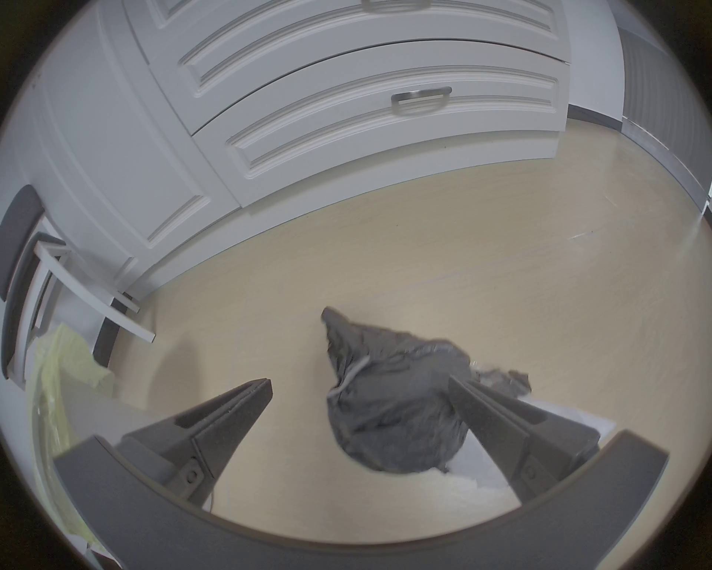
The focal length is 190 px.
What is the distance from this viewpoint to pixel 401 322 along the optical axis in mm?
213

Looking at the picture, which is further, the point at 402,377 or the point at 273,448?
the point at 273,448

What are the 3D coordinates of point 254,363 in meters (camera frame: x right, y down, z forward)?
(-0.141, 0.110, 0.239)

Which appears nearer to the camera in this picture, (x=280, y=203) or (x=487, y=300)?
(x=487, y=300)

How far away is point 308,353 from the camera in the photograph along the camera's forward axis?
226 millimetres

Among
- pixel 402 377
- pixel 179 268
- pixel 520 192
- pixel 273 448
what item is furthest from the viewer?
pixel 179 268

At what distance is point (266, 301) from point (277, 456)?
0.728ft

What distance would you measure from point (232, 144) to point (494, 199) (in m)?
0.48

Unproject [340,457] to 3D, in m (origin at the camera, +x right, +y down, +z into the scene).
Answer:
(-0.015, 0.167, 0.149)

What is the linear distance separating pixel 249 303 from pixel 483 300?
35.3 centimetres

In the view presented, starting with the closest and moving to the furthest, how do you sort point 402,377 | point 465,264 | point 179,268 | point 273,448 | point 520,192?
point 402,377, point 273,448, point 465,264, point 520,192, point 179,268

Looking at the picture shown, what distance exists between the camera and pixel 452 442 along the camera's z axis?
0.254ft

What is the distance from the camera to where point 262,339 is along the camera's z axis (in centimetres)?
25.9

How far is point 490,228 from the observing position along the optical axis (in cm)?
24.7

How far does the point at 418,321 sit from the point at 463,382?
0.13 meters

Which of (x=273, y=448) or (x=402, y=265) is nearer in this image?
(x=273, y=448)

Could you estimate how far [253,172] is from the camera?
31.0cm

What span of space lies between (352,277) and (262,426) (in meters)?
0.23

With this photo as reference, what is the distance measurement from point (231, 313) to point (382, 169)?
0.40m

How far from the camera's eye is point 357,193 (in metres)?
0.39

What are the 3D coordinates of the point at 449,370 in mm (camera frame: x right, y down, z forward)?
(56, 50, 102)

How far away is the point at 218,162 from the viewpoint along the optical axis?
278 millimetres

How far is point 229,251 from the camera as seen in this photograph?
1.470ft
